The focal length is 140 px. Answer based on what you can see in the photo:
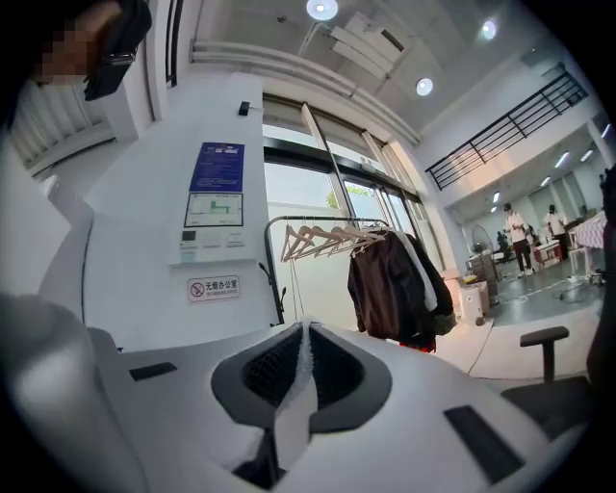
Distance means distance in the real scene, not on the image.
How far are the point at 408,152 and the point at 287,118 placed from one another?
342.0 cm

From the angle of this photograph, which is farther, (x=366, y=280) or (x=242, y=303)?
(x=366, y=280)

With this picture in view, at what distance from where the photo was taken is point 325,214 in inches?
58.72

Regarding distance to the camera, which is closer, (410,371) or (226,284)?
(410,371)

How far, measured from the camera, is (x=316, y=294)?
3.381ft

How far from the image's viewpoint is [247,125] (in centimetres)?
94.2

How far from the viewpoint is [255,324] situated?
62.7cm

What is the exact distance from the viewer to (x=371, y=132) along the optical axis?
9.916ft

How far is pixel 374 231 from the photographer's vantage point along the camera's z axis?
83.3 cm

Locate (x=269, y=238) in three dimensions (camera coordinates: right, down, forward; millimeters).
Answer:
(-194, -63, 723)

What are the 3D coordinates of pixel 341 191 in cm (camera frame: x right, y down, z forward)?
(37.8, -68.0, 156.5)

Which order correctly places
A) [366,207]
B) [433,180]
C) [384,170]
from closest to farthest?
[366,207] < [384,170] < [433,180]

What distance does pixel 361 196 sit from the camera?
1.835 meters

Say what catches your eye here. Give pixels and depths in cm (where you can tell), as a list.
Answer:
- brown jacket [390, 284]: 75.0 cm
- red no-smoking sign [213, 286]: 60.5 cm
- coat rack [328, 231]

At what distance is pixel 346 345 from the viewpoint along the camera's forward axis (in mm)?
73

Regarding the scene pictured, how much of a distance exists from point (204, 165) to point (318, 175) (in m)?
1.297

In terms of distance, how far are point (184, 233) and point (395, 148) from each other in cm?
479.5

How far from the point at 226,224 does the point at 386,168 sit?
3.300 metres
